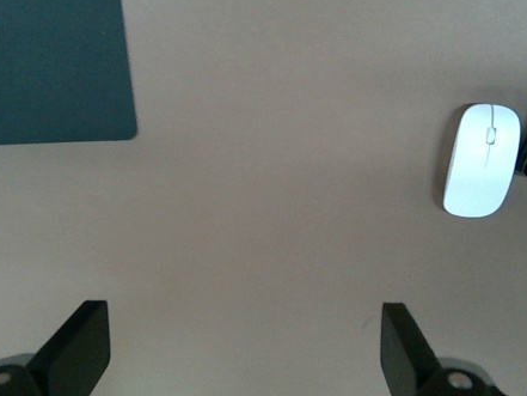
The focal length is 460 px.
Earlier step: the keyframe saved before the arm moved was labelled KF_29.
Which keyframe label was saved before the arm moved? The keyframe saved before the arm moved was KF_29.
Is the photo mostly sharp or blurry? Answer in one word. Sharp
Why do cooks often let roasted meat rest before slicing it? Resting helps the meat hold on to more of its juices when it is cut.
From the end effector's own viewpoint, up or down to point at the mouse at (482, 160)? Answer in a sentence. Judging by the wrist camera, the tool tip reaches alignment with the mouse at (482, 160) by moving up.
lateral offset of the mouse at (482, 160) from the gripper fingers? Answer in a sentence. The left/right gap between the gripper fingers and the mouse at (482, 160) measures 20.1 centimeters to the right.
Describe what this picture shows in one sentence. A white computer mouse and part of a dark teal mat lie on a plain light surface, with two black gripper fingers showing at the bottom edge.
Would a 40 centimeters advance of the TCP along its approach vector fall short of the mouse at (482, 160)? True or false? false
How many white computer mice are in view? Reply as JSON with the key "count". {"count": 1}
